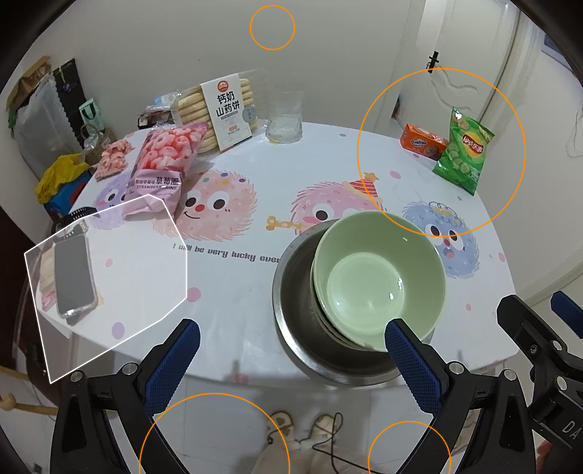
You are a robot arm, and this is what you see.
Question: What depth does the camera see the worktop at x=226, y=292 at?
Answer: About 27 cm from the camera.

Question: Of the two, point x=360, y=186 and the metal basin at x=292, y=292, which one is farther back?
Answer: Probably point x=360, y=186.

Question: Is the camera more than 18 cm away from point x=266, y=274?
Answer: Yep.

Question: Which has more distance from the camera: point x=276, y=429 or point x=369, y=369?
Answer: Point x=276, y=429 sits farther back.

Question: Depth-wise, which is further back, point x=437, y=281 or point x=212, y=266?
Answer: Point x=212, y=266 is further.

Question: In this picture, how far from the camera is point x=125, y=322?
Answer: The depth is 23 cm.

